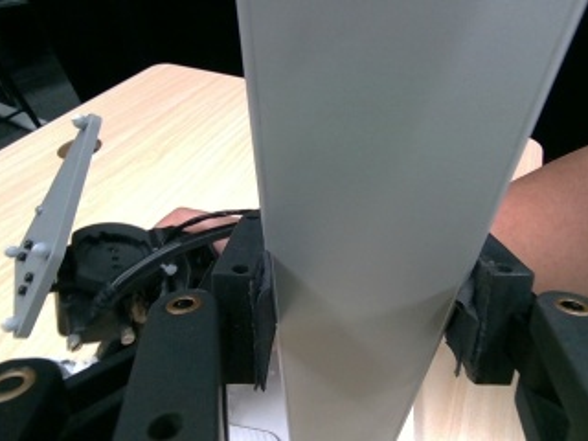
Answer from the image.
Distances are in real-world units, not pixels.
What's the spatial distance between the spot at column 322, row 267 and the spot at column 63, row 346? Roughly is fine. Reply in plain English. Answer: Looks like 29 cm.
Which is closer: the spot at column 327, row 204, the spot at column 278, row 392? Reply in plain English. Answer: The spot at column 327, row 204, I think.
Measure the straight-line distance from the spot at column 327, row 204 to the spot at column 278, row 392. Roughly is fine. Reply in plain English. Answer: 23 cm or so.
